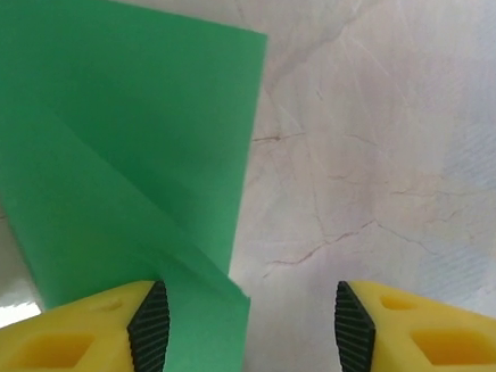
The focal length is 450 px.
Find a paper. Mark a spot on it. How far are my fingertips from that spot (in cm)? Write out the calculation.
Where the fingertips would meet: at (251, 303), depth ≈ 9.3 cm
Paper: at (118, 122), depth ≈ 10.2 cm
Forward = object depth − fingertip depth = 10.2 − 9.3 = 0.9 cm
Right of the fingertips ≈ -3.0 cm
Down from the fingertips ≈ -3.8 cm
Distance = √(forward² + right² + down²) = √(0.9² + (-3.0)² + (-3.8)²) = 4.9 cm
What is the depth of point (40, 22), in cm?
8.7
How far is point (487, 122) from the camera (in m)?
0.275
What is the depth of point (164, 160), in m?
0.113
